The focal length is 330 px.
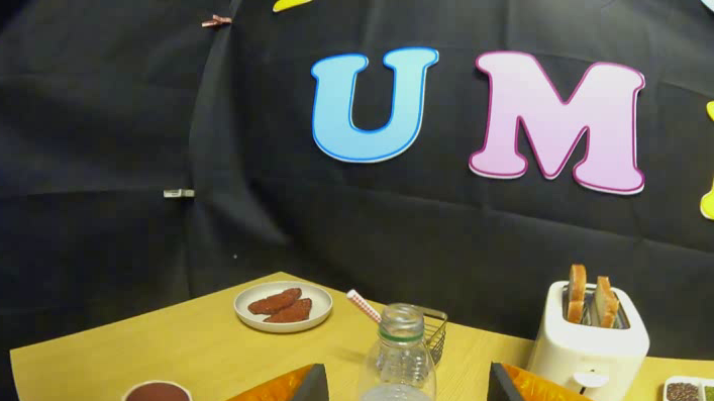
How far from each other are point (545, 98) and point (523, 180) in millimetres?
193

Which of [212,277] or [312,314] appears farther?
[212,277]

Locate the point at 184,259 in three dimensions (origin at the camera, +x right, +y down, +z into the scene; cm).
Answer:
(-63.5, 21.6, 106.9)

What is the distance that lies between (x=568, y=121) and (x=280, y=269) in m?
0.842

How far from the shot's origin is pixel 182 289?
1.054 meters

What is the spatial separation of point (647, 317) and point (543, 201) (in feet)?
1.172

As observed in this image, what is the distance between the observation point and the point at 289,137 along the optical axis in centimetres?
85.5

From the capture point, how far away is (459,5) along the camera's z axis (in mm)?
620

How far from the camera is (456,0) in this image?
2.041 feet

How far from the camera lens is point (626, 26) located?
43.1 centimetres

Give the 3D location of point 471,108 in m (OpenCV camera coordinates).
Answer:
(0.216, -0.214, 0.606)

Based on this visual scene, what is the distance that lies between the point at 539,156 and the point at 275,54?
0.810 meters

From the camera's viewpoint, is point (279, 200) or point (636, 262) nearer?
point (636, 262)

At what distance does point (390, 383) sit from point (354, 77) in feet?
2.406

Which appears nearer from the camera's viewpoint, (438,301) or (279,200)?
(438,301)

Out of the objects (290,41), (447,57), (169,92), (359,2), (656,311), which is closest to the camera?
(656,311)

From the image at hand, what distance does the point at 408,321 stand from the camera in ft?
0.678

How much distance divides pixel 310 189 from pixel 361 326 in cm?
40.1

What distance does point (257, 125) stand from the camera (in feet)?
3.052

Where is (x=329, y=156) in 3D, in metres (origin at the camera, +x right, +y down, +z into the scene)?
(-0.067, -0.121, 0.781)

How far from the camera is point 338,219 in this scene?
77.6 centimetres

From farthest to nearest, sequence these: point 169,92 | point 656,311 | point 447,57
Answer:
point 169,92 → point 447,57 → point 656,311

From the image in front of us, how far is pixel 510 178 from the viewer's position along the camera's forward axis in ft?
1.854
